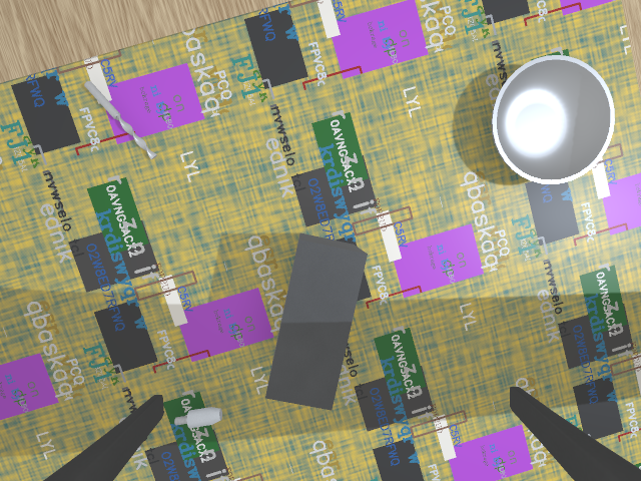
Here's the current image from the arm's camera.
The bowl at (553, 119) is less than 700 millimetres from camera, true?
yes
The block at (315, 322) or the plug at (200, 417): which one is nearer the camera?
the block
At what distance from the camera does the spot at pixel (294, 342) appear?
221 millimetres
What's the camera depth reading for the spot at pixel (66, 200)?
265 millimetres
